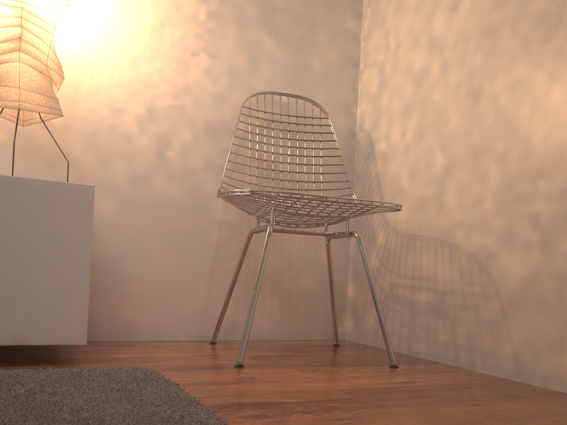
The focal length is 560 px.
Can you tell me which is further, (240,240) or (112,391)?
(240,240)

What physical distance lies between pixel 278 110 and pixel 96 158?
0.69m

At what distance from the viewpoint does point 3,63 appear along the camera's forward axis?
1490mm

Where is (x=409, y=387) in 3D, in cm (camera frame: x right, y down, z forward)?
(29, 41, 128)

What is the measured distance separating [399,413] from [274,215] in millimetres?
755

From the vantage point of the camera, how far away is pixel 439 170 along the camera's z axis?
1.81 m

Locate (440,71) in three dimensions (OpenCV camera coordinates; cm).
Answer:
(50, -45, 187)

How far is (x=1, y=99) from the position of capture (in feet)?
4.88

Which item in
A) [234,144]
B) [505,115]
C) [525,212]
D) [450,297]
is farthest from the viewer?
[234,144]

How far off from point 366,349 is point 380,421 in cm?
98

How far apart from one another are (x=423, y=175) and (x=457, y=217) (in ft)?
0.73

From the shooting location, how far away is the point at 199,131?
1.99m

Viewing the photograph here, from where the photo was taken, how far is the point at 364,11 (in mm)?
2316

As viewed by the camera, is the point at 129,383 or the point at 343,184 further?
the point at 343,184

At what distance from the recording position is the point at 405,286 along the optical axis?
189 cm

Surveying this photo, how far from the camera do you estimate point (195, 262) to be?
195 cm

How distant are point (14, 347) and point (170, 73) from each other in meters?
1.01

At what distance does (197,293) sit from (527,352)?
107 cm

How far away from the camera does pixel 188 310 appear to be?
6.30ft

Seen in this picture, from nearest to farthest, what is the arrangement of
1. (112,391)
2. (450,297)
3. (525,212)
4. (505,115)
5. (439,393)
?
(112,391), (439,393), (525,212), (505,115), (450,297)

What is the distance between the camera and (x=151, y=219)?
6.20ft

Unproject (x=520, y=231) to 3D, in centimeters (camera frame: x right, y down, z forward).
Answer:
(63, 5, 150)
